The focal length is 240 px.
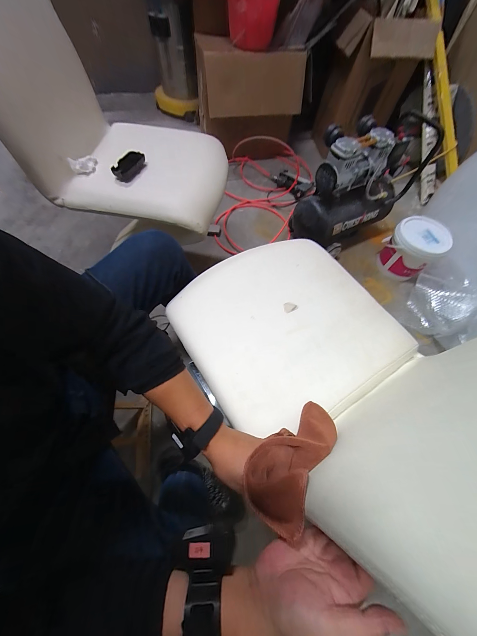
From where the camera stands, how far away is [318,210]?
38.29 inches

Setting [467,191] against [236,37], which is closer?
[467,191]

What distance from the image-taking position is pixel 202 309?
525 millimetres

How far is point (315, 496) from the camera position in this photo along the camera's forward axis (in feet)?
0.843

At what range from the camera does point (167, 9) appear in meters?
1.059

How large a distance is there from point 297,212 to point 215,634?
1.149 metres

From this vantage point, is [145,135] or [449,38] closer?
[145,135]

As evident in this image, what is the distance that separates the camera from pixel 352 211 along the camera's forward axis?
998 mm

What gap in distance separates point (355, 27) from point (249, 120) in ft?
2.400

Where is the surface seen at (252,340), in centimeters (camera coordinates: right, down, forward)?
(2.9, 4.7, 48.9)

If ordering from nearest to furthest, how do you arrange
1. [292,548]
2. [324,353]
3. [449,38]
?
[292,548], [324,353], [449,38]

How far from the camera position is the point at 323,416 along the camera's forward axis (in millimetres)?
403

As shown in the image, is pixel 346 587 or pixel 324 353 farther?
pixel 324 353

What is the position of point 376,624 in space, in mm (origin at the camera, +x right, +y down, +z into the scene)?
(115, 255, 198)

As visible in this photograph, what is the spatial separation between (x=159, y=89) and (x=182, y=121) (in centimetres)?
20.1

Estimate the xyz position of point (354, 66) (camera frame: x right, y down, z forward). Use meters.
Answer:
(0.555, -1.202, 1.137)

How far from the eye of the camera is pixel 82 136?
89.6 centimetres

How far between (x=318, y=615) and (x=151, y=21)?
200.7 centimetres

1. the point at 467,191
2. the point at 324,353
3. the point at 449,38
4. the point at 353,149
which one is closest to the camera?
the point at 324,353

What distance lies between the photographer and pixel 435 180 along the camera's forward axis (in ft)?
4.301

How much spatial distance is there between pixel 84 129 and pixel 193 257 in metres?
0.591

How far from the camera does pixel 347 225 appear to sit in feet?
3.298

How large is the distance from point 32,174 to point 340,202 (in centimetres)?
100.3
